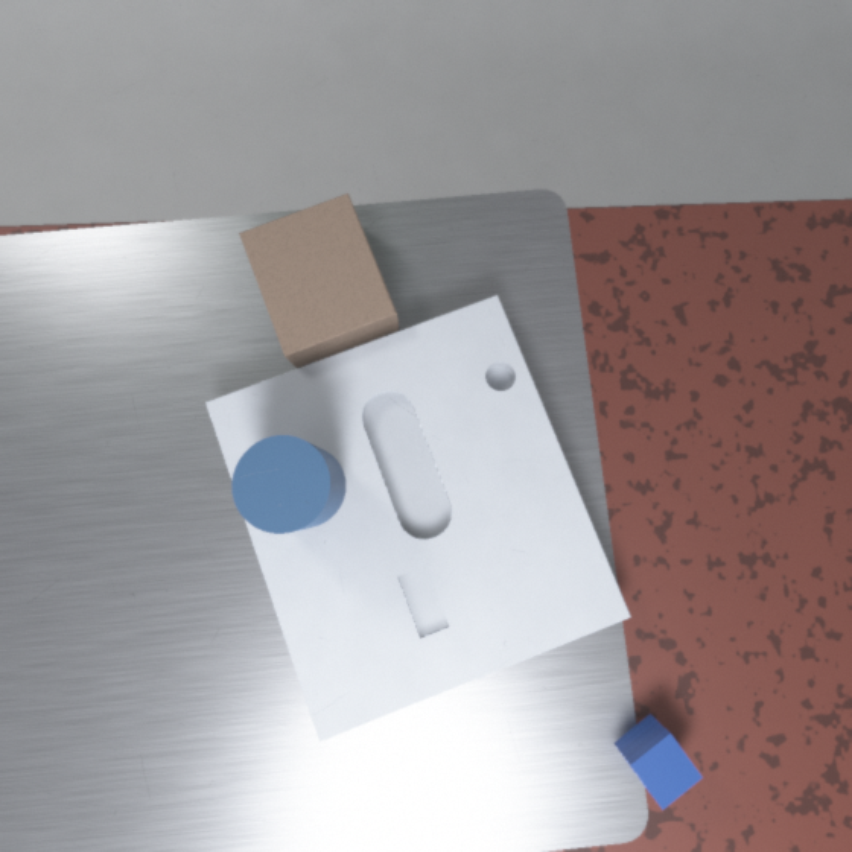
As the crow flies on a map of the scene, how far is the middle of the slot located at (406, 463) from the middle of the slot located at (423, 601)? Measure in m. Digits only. 0.074
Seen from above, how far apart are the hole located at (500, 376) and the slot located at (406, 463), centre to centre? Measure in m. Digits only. 0.072
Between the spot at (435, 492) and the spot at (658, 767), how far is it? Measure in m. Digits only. 0.179
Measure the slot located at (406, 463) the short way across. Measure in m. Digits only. 0.030
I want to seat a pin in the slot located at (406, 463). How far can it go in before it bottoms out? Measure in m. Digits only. 0.008
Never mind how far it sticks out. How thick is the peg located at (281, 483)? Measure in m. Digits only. 0.045
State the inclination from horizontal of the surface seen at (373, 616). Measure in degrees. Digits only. 0
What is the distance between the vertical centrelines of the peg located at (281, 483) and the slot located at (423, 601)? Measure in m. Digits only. 0.089
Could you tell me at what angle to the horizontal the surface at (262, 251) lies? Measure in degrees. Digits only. 0
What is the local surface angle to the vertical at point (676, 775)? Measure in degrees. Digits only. 90
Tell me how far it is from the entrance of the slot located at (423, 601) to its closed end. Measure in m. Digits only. 0.003
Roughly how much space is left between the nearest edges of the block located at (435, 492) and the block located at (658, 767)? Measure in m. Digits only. 0.058
